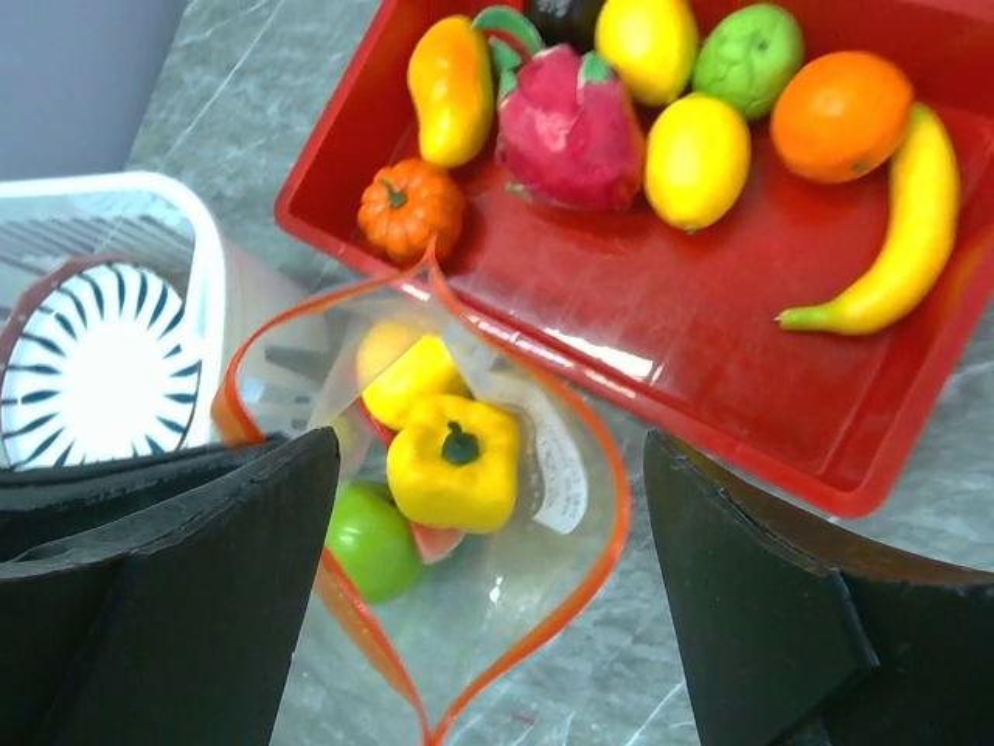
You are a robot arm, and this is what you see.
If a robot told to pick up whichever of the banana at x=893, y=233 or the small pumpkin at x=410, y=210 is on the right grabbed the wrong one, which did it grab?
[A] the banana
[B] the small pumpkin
[B]
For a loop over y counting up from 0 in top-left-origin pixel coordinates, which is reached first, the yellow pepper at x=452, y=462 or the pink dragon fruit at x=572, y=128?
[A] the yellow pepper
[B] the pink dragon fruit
[B]
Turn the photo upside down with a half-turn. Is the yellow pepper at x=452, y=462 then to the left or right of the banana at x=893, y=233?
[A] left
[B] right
[B]
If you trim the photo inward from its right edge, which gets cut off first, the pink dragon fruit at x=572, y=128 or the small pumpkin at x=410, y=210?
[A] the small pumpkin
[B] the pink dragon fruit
[B]
